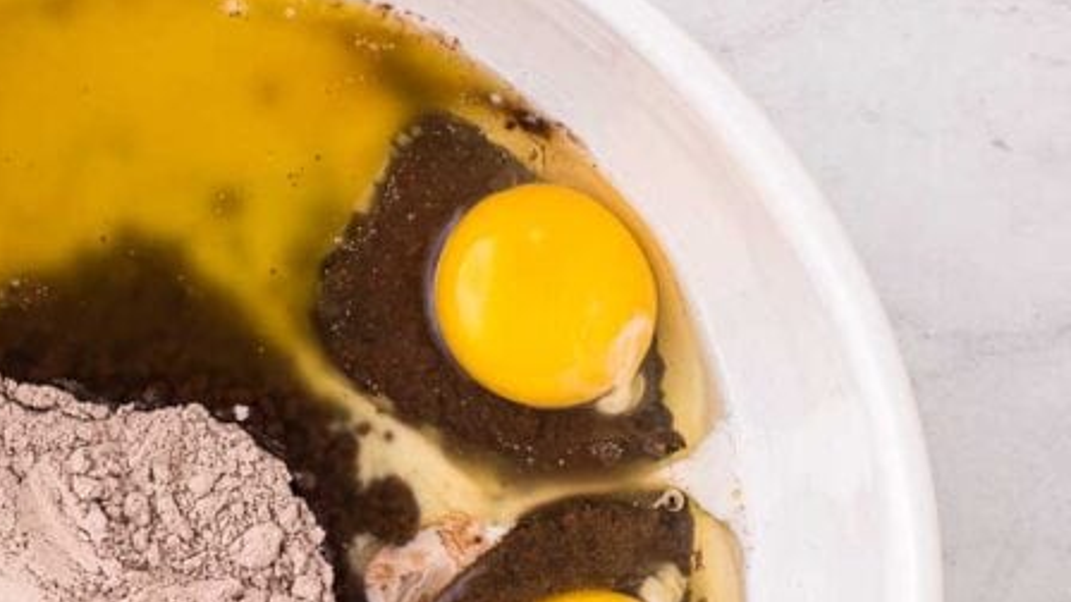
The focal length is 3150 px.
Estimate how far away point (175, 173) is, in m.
0.575
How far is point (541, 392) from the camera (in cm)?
56.4
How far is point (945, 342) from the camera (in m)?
0.574
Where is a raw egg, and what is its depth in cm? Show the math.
Pixel: (546, 297)
Endpoints: (464, 216), (632, 383)
Apparent span = √((632 - 464)² + (383 - 216)²) = 237 px
Real span ≈ 4.2 cm
Depth = focal length × real span / apparent span = 3150 × 4.2 / 237 = 55.8 cm
